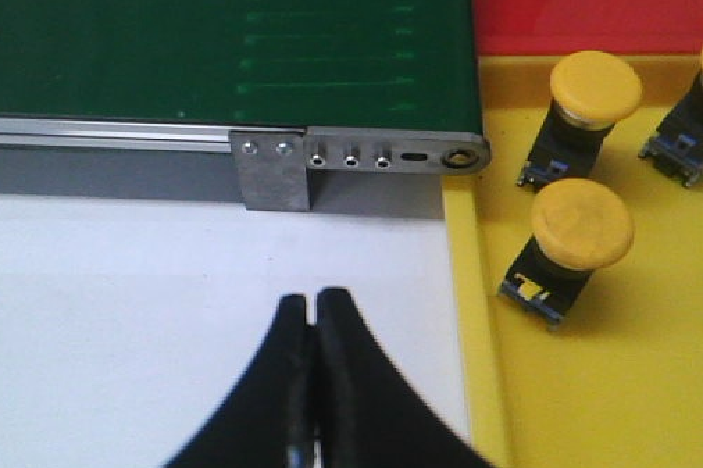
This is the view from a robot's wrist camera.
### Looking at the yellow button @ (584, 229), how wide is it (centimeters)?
Measured across, the yellow button @ (584, 229) comes to 3.7cm.

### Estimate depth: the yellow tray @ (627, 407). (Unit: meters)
The estimated depth of the yellow tray @ (627, 407) from the camera is 0.295m.

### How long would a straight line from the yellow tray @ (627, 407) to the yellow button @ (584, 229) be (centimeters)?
The distance from the yellow tray @ (627, 407) to the yellow button @ (584, 229) is 9.3cm.

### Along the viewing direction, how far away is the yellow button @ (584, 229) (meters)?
The range from the camera to the yellow button @ (584, 229) is 0.260m.

